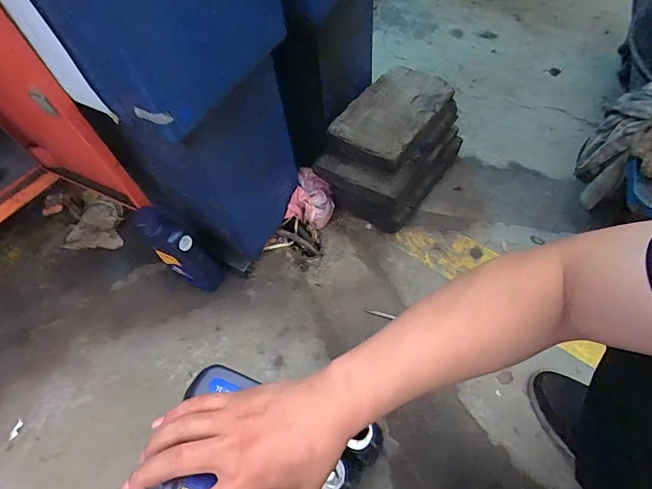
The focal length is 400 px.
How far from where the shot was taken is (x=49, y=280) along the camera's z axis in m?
1.001

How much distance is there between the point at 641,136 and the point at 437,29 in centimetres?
79.4

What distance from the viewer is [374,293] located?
882mm

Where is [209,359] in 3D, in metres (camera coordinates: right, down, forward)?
(-0.249, 0.247, 0.853)

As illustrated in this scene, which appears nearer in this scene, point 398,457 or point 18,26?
point 18,26

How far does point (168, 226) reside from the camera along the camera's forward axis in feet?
2.567

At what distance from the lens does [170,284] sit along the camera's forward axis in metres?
0.956

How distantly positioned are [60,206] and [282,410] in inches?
34.78

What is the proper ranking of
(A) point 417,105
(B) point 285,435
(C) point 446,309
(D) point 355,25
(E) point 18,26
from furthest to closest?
(A) point 417,105 → (D) point 355,25 → (E) point 18,26 → (C) point 446,309 → (B) point 285,435

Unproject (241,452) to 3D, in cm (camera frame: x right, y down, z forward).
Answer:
(-7.0, 17.2, 33.0)

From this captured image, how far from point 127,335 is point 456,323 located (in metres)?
0.794

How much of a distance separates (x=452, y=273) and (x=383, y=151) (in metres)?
0.310

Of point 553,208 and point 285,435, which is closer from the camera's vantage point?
point 285,435

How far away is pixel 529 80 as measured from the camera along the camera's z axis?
1.132 meters

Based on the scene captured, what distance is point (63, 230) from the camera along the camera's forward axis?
1.039m

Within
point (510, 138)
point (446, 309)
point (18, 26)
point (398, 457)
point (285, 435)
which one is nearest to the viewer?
point (285, 435)

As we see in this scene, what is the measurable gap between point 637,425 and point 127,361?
933mm

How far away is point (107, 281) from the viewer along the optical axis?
3.209 ft

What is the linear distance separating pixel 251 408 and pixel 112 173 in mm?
576

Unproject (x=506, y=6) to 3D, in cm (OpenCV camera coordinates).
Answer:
(53.8, -70.9, 118.7)

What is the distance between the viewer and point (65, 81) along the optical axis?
566 millimetres

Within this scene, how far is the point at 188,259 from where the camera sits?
2.678 ft

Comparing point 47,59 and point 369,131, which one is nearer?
point 47,59
